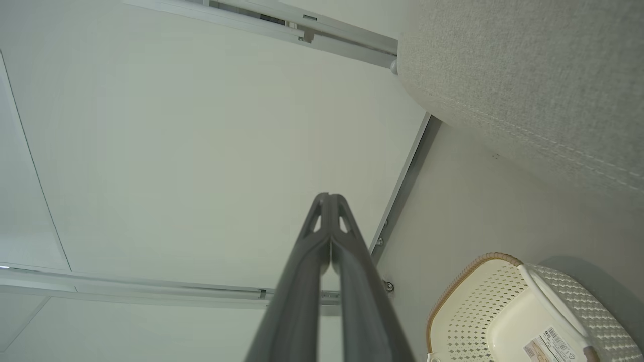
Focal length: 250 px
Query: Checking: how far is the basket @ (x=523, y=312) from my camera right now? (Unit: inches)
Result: 18.2
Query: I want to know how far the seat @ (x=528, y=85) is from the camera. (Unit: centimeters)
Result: 17.8
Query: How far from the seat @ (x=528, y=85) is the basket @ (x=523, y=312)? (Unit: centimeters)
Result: 49.4
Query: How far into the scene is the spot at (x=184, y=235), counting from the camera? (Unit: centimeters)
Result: 90.3
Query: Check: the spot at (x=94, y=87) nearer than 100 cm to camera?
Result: Yes
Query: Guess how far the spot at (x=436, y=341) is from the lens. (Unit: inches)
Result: 19.7
